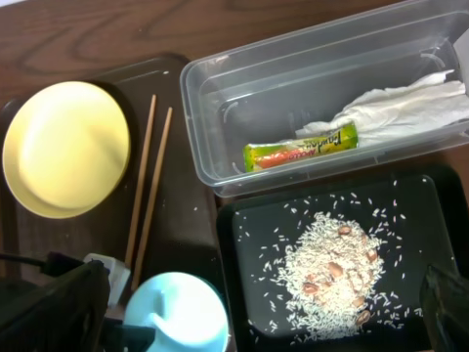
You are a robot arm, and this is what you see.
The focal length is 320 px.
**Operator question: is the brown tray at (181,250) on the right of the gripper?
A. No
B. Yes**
A

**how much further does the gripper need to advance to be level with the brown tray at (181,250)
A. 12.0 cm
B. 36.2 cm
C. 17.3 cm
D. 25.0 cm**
D

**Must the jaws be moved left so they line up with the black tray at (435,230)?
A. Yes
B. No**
B

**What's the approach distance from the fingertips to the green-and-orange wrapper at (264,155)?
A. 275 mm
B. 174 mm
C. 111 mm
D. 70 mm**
A

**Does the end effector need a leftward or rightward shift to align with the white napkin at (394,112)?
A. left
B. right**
B

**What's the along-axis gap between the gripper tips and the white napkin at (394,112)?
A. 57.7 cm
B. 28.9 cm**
B

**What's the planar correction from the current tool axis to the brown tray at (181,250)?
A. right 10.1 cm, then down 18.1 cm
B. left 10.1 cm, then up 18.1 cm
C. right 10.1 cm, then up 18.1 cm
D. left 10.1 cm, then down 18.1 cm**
D

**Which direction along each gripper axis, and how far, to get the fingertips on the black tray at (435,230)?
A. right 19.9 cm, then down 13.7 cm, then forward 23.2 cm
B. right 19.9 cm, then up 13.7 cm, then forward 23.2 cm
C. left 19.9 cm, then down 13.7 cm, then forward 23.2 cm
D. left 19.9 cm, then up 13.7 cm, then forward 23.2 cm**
A

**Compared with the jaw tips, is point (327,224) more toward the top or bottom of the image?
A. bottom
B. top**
B

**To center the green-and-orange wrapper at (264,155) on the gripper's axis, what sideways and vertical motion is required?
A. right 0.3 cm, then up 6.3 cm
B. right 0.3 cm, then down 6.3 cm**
B

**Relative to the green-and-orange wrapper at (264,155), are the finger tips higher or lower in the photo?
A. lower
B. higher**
A

